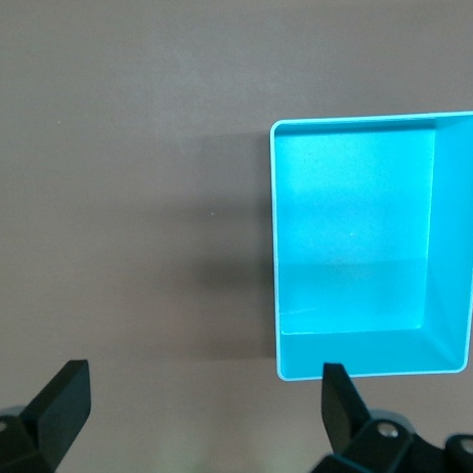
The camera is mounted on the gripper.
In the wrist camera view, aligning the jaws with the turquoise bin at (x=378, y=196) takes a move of 21.2cm to the right and 6.0cm up.
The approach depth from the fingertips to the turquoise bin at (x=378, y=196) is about 39.2cm.
